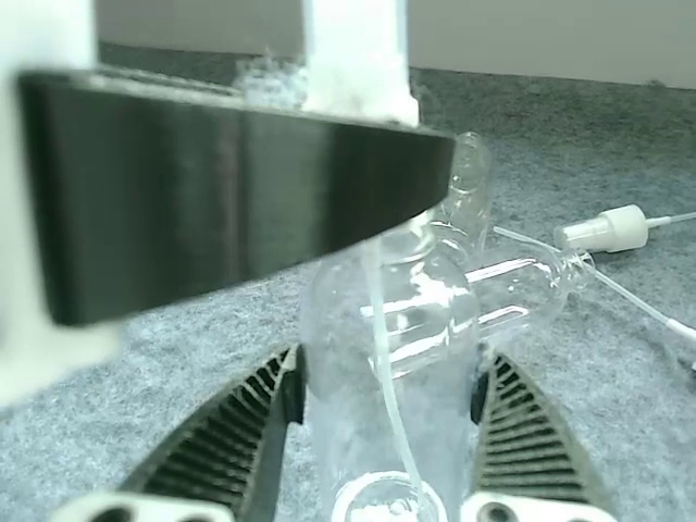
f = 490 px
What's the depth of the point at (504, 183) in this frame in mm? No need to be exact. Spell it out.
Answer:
Three hundred twenty-seven millimetres.
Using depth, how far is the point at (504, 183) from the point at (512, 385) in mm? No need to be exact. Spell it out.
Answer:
Two hundred forty-two millimetres.
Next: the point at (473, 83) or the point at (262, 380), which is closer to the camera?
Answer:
The point at (262, 380).
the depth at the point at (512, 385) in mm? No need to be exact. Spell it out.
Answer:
One hundred seven millimetres.
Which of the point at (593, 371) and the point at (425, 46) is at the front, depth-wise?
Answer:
The point at (593, 371).
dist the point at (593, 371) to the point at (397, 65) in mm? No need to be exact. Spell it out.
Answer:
One hundred eighty-three millimetres.
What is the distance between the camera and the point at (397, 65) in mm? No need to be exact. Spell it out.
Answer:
Ninety millimetres.
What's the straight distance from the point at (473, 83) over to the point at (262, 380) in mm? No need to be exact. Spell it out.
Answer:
Three hundred ninety millimetres.
